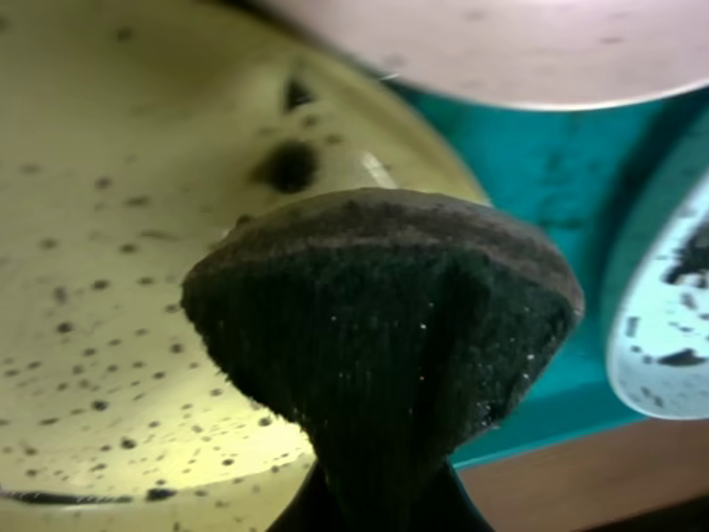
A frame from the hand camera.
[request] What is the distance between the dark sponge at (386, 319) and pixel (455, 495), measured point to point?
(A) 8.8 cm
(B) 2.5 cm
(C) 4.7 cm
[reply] B
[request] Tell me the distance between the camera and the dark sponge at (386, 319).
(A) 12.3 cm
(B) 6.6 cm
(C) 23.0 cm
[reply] B
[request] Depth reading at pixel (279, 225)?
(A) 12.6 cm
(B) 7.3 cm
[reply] B
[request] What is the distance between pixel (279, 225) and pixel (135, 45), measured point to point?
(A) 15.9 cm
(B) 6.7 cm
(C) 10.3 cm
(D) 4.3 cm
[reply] D
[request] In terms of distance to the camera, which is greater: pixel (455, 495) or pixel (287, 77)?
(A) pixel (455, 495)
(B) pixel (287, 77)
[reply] B
